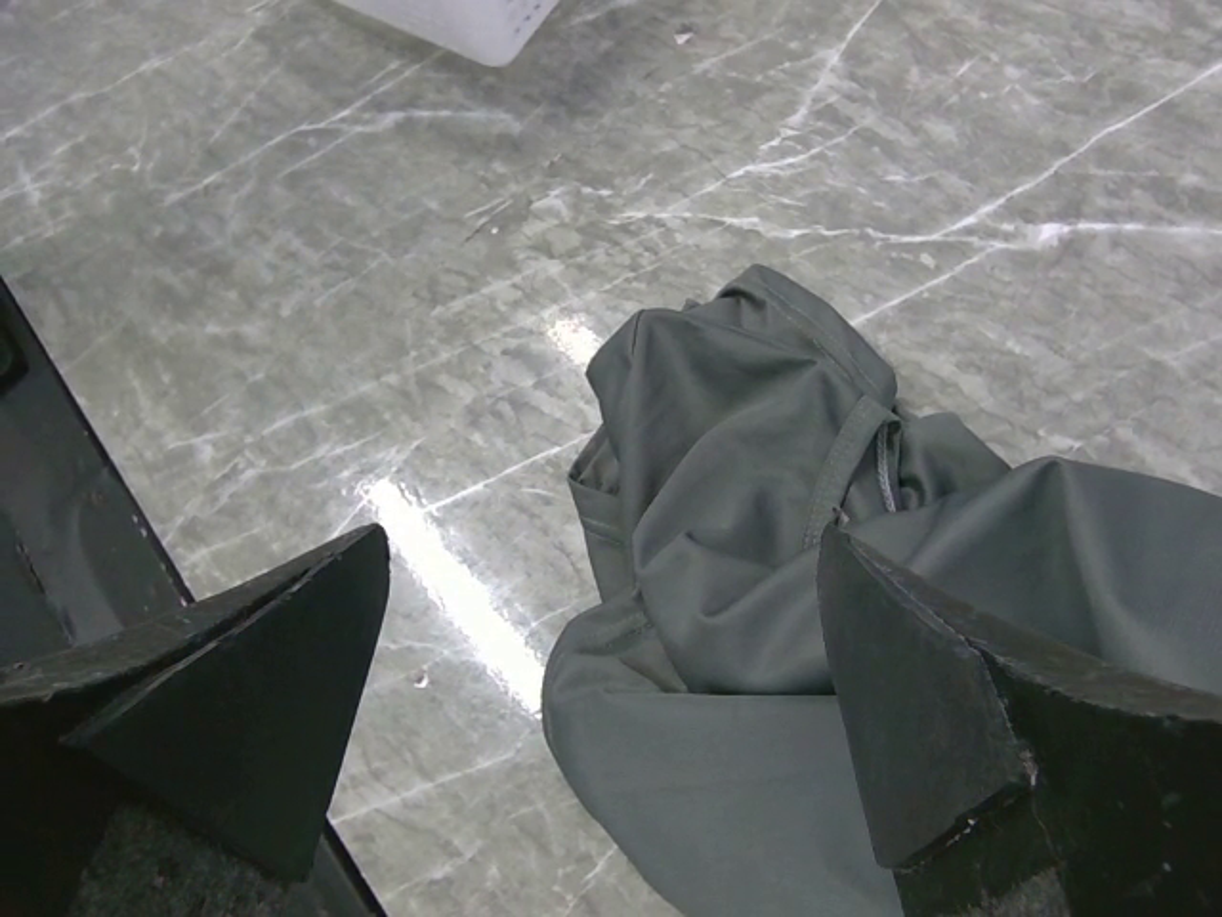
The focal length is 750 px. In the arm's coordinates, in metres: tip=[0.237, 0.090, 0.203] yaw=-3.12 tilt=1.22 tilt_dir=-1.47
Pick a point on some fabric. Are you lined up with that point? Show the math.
Fabric: at (753, 434)
Spot straight below the gripper: (699, 626)
Gap right in the image ≈ 0.023 m
Gap up in the image ≈ 0.083 m
Image right, in the arm's axes = (cos(yaw), sin(yaw)) = (cos(-3.12), sin(-3.12)) = (-1.000, -0.022)
Image up, in the arm's axes = (-sin(yaw), cos(yaw)) = (0.022, -1.000)
Move = gap right * image right + gap up * image up = 0.023 * (-1.000, -0.022) + 0.083 * (0.022, -1.000) = (-0.021, -0.084) m
Goal = tip + move = (0.237, 0.090) + (-0.021, -0.084) = (0.216, 0.006) m
Distance to move = sqrt((-0.021)^2 + (-0.084)^2) = 0.087 m
Lined up (within 0.02 m)? 0.087 >= 0.02, so no
